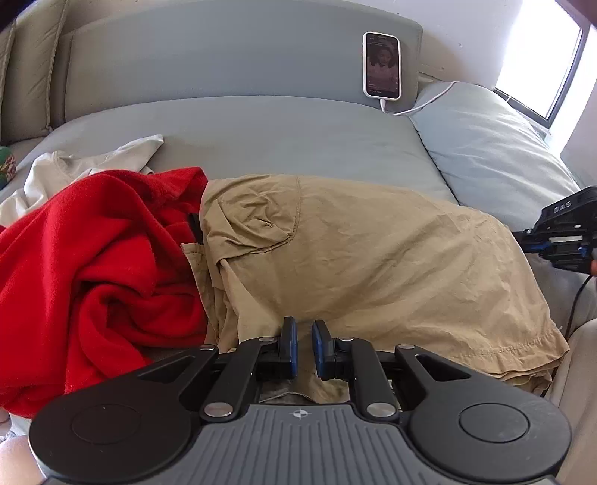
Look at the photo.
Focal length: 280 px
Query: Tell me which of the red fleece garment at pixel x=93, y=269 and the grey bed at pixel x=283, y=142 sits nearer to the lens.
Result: The red fleece garment.
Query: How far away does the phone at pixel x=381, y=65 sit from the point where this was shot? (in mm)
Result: 470mm.
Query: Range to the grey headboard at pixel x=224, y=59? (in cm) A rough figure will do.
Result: 45cm.
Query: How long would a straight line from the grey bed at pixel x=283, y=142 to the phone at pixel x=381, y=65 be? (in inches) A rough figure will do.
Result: 13in.
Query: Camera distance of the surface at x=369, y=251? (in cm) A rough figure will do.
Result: 16cm.
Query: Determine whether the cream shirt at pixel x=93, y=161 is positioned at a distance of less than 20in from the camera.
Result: Yes.
